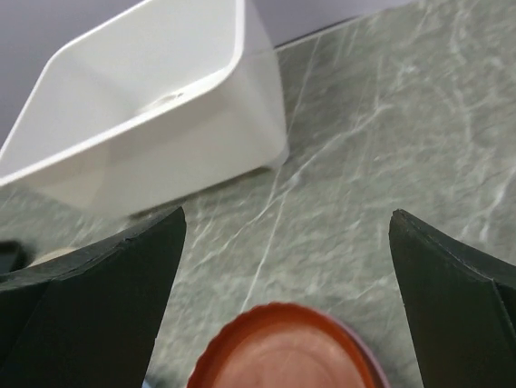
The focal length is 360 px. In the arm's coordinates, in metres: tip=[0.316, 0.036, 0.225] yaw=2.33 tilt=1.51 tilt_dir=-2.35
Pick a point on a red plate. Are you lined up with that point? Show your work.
Red plate: at (281, 347)
Going straight down, the gripper lands at: (396, 328)
Error right in the image ≈ -0.096 m
Error up in the image ≈ -0.014 m
Image right, in the arm's axes = (cos(yaw), sin(yaw)) = (cos(2.33), sin(2.33)) = (-0.688, 0.725)
Image up, in the arm's axes = (-sin(yaw), cos(yaw)) = (-0.725, -0.688)
Move = error right × image right + error up × image up = -0.096 × (-0.688, 0.725) + (-0.014) × (-0.725, -0.688) = (0.076, -0.060) m
New position = tip + move = (0.316, 0.036) + (0.076, -0.060) = (0.392, -0.024) m
Length of the move = √(0.076² + (-0.060)²) = 0.097 m
Lined up (within 0.02 m)? 0.097 ≥ 0.02, so no
